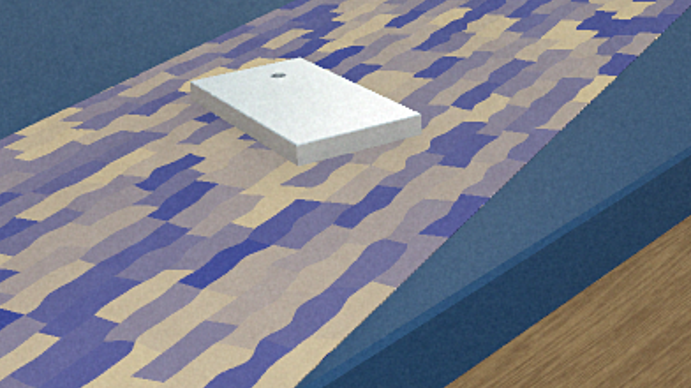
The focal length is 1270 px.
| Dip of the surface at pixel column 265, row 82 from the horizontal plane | 1 deg |
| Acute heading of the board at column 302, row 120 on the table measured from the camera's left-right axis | 60 deg |
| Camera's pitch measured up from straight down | 67 deg |
